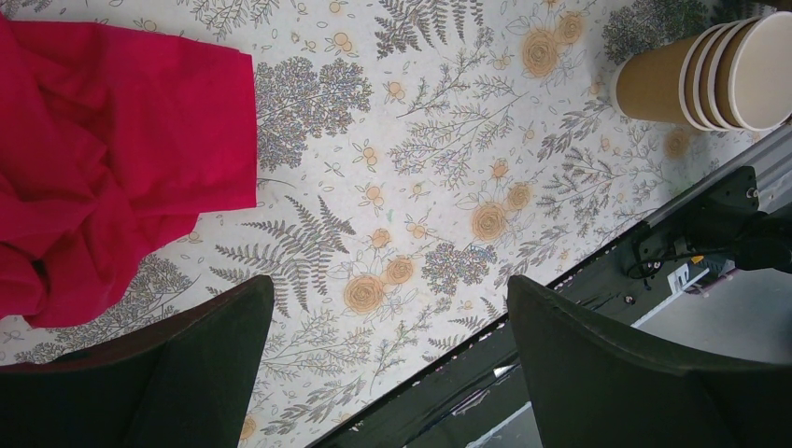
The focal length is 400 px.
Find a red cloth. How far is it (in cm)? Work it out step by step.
Position in the image: (127, 103)
Edges: (128, 30), (128, 284)
Span in the image = 284 - 30 = 254 px
Physical span ≈ 18.2 cm
Distance from the camera = focal length * physical span / span in the image = 400 * 18.2 / 254 = 28.7 cm
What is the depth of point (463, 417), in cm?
46.4
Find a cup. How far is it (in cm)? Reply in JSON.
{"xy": [752, 95], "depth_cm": 31.3}
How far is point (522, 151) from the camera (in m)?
0.409
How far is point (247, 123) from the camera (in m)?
0.315
